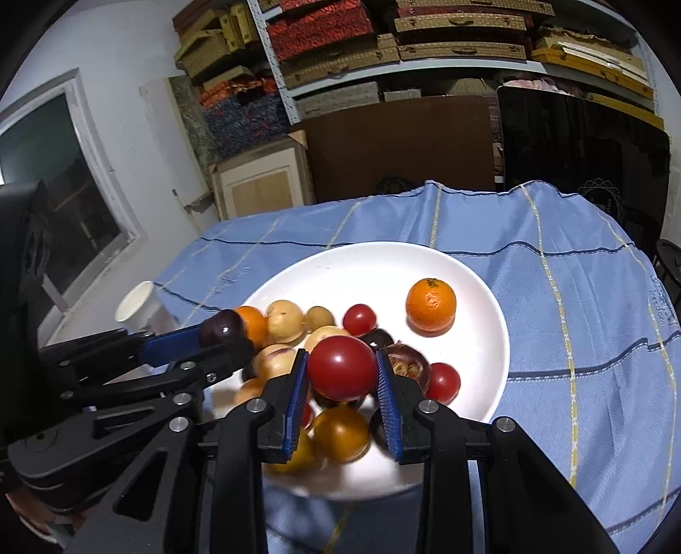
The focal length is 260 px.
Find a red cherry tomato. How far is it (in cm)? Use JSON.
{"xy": [341, 364], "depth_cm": 10.0}
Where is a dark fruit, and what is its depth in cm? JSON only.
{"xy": [223, 326], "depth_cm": 14.0}
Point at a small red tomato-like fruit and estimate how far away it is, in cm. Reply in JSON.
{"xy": [445, 382], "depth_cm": 15.9}
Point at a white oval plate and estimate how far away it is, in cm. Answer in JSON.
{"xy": [374, 274], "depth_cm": 28.6}
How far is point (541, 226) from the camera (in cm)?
27.1
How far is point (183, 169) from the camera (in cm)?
118.0
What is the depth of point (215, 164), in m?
1.295
